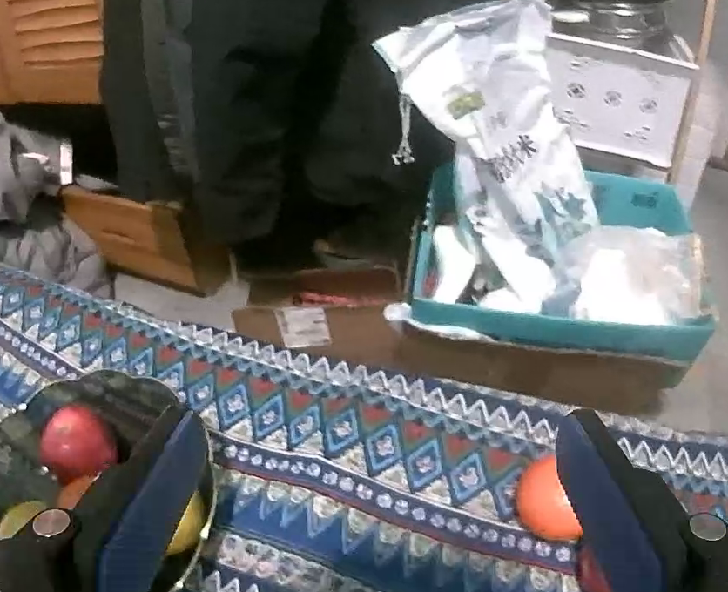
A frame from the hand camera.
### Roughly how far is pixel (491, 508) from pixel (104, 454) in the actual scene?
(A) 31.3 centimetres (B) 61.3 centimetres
A

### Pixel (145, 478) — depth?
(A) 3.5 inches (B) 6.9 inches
A

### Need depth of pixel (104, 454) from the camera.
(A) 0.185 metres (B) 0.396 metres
B

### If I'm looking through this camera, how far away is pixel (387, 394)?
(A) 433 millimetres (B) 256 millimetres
A

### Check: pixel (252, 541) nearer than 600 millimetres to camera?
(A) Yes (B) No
A

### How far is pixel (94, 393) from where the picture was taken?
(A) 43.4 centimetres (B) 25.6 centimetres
A

